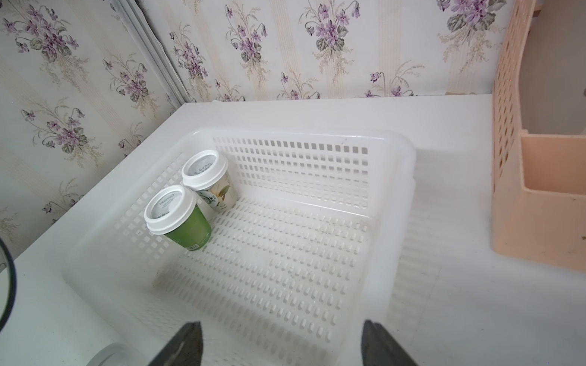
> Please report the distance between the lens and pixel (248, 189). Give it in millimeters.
Its depth is about 425 mm.
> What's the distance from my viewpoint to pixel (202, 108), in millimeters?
Depth: 746 mm.
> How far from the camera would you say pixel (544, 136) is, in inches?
The camera is 9 in from pixel (544, 136).
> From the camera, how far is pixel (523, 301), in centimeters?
Pixel (523, 301) sits about 24 cm away.
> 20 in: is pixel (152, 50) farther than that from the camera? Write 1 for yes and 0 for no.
1
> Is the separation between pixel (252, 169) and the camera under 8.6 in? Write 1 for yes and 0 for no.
0
